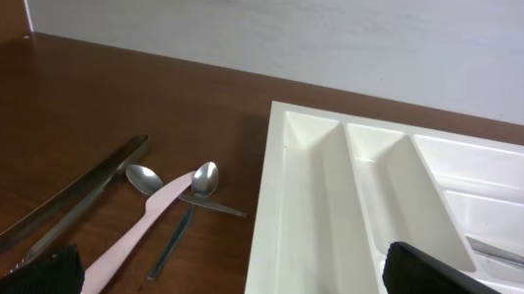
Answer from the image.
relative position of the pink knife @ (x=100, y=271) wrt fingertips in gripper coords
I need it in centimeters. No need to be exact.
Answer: 11 cm to the left, 13 cm down, 11 cm forward.
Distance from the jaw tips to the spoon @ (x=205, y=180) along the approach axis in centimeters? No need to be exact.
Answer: 21 cm.
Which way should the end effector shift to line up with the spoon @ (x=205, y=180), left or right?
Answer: Left.
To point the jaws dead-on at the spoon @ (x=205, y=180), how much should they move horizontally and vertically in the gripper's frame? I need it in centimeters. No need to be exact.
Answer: 3 cm to the left, 10 cm down.
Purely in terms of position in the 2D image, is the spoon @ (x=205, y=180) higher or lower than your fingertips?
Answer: Higher.
